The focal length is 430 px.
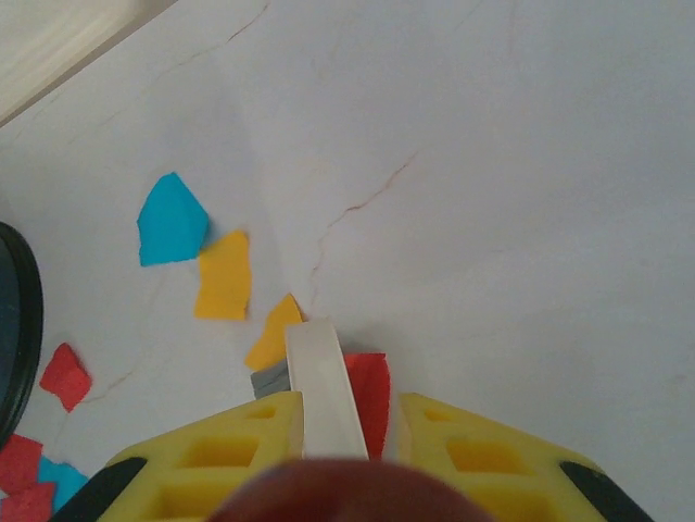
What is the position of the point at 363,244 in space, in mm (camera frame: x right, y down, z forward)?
(10, -9, 233)

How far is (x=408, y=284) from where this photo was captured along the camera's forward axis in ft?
0.714

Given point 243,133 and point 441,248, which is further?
point 243,133

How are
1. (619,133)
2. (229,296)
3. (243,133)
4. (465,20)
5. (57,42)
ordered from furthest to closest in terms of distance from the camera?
1. (57,42)
2. (243,133)
3. (229,296)
4. (465,20)
5. (619,133)

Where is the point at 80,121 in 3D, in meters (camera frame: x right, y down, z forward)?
(-0.231, -0.122, 0.369)

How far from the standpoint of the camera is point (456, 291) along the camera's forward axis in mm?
207

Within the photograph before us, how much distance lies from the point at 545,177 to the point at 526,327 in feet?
0.232

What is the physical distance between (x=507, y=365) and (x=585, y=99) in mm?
129

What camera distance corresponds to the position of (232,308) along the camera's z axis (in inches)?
10.29

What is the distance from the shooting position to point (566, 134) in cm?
19.9

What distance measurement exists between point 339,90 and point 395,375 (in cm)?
16.9

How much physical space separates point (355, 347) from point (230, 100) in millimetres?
193

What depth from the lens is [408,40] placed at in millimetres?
244

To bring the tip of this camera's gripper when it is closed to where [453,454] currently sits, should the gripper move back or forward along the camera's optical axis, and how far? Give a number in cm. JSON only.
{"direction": "back", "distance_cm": 2.3}

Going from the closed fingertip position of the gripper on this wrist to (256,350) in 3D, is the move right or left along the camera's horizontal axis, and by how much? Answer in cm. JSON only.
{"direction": "left", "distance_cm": 5.3}

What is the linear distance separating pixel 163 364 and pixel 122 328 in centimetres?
4.9

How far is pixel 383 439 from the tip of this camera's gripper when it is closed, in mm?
126

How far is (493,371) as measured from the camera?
0.193 m

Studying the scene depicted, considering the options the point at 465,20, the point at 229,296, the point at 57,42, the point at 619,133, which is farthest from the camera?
the point at 57,42

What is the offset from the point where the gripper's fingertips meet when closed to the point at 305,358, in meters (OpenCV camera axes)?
(-0.017, 0.005, 0.078)

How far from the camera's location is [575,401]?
7.00 inches

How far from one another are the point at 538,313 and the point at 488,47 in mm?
140

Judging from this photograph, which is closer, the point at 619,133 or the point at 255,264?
the point at 619,133

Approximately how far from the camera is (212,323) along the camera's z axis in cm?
26.7

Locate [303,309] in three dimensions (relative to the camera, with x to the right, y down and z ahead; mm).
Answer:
(-24, 27, 241)

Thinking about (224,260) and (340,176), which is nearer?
(340,176)

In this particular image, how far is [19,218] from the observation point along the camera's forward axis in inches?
15.05
